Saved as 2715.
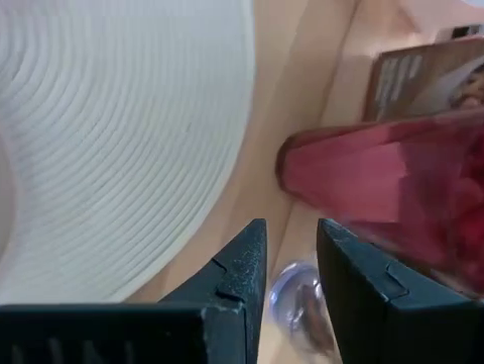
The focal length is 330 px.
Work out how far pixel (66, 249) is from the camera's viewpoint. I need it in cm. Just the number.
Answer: 21.1
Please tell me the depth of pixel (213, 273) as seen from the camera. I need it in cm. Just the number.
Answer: 7.1
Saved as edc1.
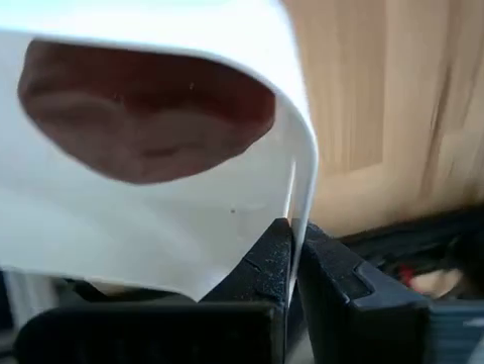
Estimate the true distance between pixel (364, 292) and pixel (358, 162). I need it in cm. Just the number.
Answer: 19.3
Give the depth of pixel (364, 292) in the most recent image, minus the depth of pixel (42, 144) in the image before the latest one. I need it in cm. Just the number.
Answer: -13.9
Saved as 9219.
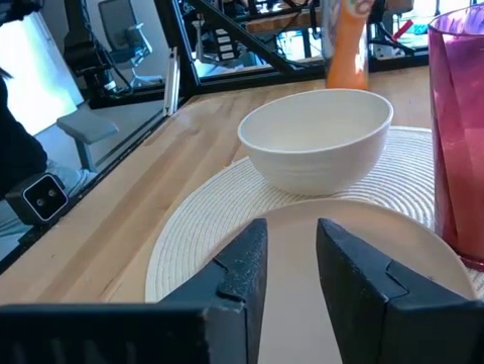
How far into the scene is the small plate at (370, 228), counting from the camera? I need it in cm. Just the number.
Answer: 26.7
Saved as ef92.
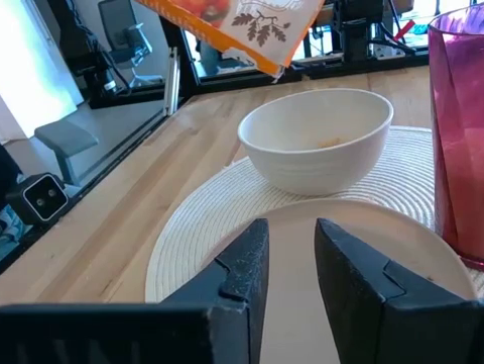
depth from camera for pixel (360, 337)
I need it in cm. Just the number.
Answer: 7.0
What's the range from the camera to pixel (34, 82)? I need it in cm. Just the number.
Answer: 326.8
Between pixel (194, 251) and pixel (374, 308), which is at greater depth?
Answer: pixel (194, 251)
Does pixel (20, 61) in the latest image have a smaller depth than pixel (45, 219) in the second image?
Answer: no
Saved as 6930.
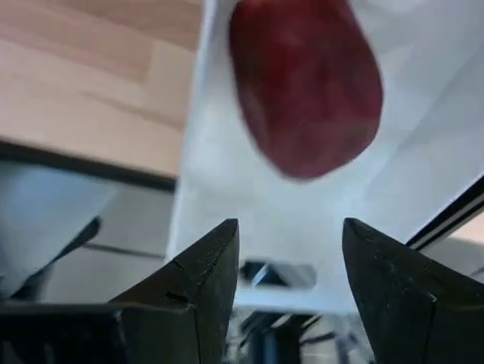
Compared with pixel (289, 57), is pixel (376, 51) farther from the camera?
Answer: yes
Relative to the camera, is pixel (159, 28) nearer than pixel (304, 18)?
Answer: no
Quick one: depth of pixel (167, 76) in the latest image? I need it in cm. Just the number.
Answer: 17.8
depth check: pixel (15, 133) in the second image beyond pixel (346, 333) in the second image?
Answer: yes
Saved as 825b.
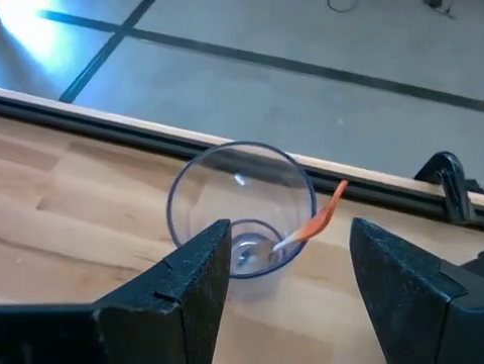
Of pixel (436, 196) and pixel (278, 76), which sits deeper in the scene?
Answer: pixel (278, 76)
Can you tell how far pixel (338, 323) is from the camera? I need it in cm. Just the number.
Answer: 28.6
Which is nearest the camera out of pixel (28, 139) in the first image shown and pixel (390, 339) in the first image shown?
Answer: pixel (390, 339) in the first image shown
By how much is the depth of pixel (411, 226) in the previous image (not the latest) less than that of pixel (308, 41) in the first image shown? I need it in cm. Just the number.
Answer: 6.5
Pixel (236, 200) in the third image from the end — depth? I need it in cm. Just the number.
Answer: 35.2
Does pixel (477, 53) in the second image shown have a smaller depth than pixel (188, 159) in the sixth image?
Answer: yes
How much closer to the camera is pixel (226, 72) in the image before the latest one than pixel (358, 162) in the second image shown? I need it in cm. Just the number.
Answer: 6.6
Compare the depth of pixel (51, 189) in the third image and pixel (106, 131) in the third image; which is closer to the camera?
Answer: pixel (51, 189) in the third image
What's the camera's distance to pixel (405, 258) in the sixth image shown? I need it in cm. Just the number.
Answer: 7.4
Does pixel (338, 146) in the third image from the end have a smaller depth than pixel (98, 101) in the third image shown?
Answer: yes
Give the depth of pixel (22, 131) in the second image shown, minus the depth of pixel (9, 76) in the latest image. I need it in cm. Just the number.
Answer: -153.9
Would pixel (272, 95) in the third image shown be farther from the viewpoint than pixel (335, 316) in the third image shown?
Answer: yes
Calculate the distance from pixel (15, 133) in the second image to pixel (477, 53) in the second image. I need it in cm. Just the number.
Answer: 27.1
